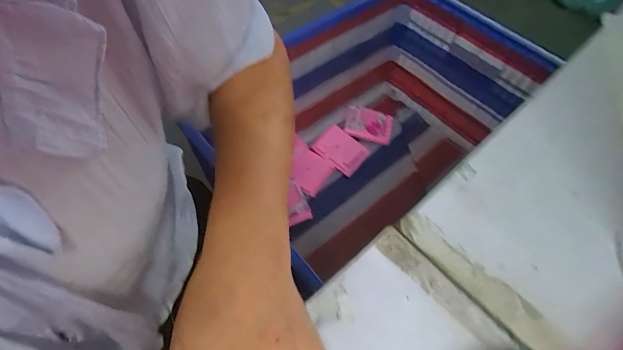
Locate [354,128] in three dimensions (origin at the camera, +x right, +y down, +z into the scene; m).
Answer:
(0.155, -0.166, 1.236)

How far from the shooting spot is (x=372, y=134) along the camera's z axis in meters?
1.199

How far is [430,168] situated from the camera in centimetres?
118.4

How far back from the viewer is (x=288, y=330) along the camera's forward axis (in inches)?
7.69

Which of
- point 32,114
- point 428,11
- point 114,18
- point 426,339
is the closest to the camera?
point 32,114

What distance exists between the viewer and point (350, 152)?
1.152 m

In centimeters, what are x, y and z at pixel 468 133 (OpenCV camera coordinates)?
(52.9, -13.9, 115.6)

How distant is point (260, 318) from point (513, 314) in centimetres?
22.3

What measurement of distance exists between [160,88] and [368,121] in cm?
103.8

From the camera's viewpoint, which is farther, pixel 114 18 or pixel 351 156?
pixel 351 156

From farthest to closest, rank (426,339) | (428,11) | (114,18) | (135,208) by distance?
(428,11) > (426,339) > (135,208) > (114,18)

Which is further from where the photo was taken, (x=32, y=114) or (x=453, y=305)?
(x=453, y=305)

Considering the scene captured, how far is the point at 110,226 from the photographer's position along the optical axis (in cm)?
21.4

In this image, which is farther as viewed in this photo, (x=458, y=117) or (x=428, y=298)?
(x=458, y=117)

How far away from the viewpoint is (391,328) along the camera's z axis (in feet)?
0.945

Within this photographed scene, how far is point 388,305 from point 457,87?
950mm

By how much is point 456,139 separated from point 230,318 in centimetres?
117.8

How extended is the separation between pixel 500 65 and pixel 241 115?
892 mm

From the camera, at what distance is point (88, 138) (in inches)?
7.36

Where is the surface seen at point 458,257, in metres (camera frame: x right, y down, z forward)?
(0.134, 0.076, 0.314)

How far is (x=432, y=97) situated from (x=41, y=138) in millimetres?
1190

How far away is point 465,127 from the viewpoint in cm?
115.2

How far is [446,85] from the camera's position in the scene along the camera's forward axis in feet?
3.653
